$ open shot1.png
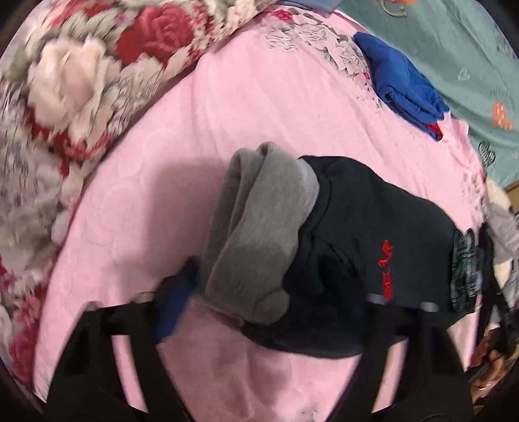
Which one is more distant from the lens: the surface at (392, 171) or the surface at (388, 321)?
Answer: surface at (392, 171)
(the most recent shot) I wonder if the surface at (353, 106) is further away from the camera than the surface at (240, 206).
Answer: yes
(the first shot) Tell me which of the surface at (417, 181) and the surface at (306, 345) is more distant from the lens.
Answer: surface at (417, 181)
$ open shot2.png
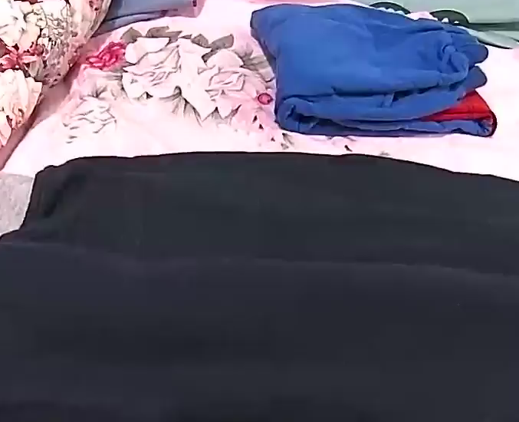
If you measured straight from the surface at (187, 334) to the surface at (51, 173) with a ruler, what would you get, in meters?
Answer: 0.175
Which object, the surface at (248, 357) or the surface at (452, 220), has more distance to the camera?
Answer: surface at (452, 220)
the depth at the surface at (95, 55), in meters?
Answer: 0.495
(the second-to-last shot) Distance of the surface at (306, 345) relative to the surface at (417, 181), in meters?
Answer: 0.265
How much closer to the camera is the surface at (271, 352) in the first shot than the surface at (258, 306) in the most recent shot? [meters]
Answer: 0.097
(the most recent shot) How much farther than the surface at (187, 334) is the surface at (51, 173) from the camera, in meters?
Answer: 0.108
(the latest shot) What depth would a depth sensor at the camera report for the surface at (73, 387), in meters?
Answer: 0.176
